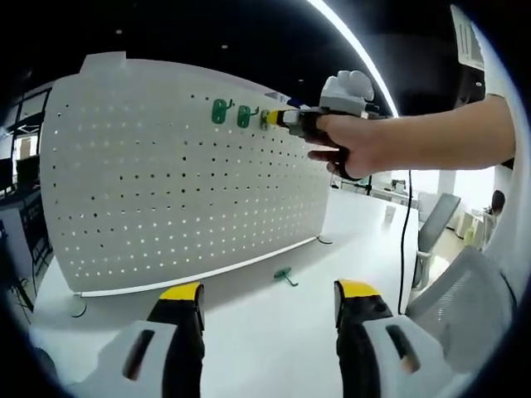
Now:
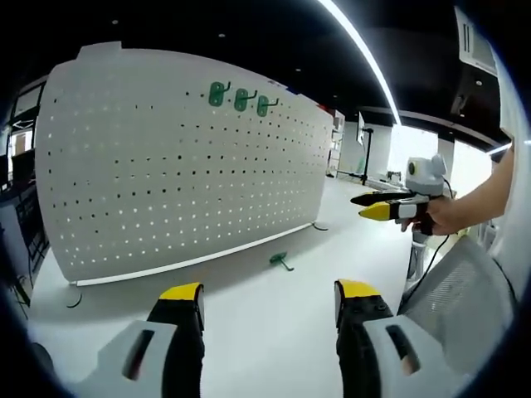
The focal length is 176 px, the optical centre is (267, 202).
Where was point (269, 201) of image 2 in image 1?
[273, 216]
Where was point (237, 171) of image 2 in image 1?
[241, 187]
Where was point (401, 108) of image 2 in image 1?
[404, 113]
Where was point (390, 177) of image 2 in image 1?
[394, 185]
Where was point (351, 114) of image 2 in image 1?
hidden
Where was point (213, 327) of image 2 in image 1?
[218, 341]
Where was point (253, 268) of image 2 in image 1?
[258, 283]
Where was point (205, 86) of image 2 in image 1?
[208, 104]
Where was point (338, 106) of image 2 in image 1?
hidden
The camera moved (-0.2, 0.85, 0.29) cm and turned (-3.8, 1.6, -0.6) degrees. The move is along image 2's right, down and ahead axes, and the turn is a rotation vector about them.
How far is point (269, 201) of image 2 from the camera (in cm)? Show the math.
Match in image 1: (273, 216)
Lens distortion: small
Corrected for the turn = (273, 216) rotated by (3.8, -1.6, 0.6) degrees = (268, 204)
Shift in y = 204 - 201 = 3 px, too small to triangulate
Depth ≈ 40.9 cm
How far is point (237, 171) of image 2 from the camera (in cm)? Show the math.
Match in image 1: (241, 187)
Lens distortion: small
Corrected for the turn = (241, 187) rotated by (3.8, -1.6, 0.6) degrees = (236, 175)
Shift in y = 175 - 171 = 4 px, too small to triangulate
Depth ≈ 32.7 cm
